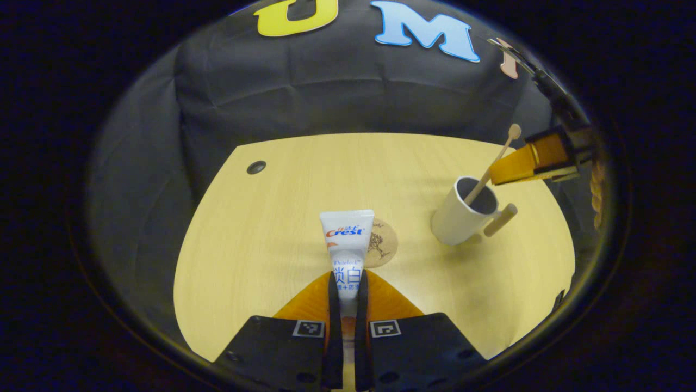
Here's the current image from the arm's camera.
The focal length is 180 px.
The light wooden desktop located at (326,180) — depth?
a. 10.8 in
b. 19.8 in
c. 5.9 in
b.
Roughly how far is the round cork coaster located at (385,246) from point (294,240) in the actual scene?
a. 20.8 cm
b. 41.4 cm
a.
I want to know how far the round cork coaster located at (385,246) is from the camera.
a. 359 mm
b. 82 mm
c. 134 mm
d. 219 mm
a.
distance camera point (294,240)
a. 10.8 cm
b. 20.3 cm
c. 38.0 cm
c.
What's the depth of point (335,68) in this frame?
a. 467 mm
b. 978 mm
a.
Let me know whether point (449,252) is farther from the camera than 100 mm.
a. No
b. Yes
b.
